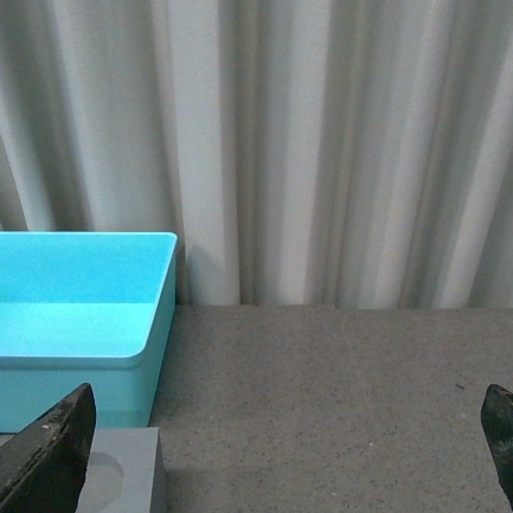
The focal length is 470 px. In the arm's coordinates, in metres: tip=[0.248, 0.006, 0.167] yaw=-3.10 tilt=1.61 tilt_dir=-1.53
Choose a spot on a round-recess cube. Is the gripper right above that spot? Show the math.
Round-recess cube: pixel (115, 510)
Where the gripper would land: below the image
Error right in the image ≈ -0.088 m
Error up in the image ≈ 0.109 m
Image right, in the arm's axes = (cos(yaw), sin(yaw)) = (cos(-3.10), sin(-3.10)) = (-0.999, -0.042)
Image up, in the arm's axes = (-sin(yaw), cos(yaw)) = (0.042, -0.999)
Move = error right * image right + error up * image up = -0.088 * (-0.999, -0.042) + 0.109 * (0.042, -0.999) = (0.092, -0.105) m
Goal = tip + move = (0.248, 0.006) + (0.092, -0.105) = (0.340, -0.099) m
Distance to move = sqrt(0.092^2 + (-0.105)^2) = 0.140 m
Lined up (within 0.02 m)? 0.140 >= 0.02, so no
